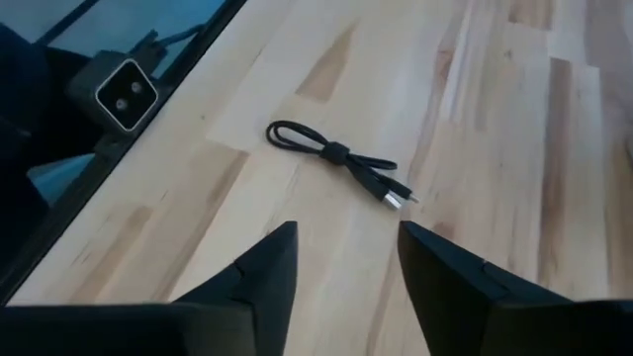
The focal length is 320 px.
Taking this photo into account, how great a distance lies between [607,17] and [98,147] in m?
0.510

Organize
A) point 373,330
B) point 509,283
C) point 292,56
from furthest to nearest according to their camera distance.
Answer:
point 292,56 → point 373,330 → point 509,283

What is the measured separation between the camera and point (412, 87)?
0.292m

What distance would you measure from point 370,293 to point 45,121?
29.8cm

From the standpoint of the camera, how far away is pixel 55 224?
22.9 cm

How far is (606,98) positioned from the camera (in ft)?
0.935

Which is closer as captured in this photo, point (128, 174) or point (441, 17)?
point (128, 174)

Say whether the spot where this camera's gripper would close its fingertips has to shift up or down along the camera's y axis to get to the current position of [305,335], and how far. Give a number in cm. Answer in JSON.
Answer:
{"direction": "down", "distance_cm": 7.7}

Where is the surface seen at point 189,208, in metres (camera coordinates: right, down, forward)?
(-0.098, 0.022, 0.235)

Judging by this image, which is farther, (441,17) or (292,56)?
(441,17)

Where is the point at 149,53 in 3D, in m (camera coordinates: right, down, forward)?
(-0.143, -0.103, 0.262)

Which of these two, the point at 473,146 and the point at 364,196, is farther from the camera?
the point at 473,146

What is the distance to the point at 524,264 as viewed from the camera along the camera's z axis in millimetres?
215

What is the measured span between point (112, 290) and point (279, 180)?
0.435 feet

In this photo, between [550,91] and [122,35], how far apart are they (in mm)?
420

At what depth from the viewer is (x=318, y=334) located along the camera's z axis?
7.70 inches

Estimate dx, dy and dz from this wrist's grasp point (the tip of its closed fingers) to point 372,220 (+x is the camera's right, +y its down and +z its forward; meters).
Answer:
(0.025, 0.011, 0.122)

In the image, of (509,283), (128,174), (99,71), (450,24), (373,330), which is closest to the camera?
(509,283)

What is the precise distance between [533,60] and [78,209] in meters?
0.414

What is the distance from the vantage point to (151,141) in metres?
0.263

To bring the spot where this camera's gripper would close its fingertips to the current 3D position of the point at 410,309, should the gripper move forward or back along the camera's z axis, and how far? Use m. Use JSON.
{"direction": "forward", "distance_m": 0.093}

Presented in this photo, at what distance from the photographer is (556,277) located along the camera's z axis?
211mm

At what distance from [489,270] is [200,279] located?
0.622 ft

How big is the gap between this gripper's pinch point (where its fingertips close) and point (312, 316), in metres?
0.115

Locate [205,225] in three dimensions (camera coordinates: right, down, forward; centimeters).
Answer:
(-8.4, 3.4, 22.9)

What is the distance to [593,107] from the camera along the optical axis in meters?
0.280

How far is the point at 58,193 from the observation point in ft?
0.787
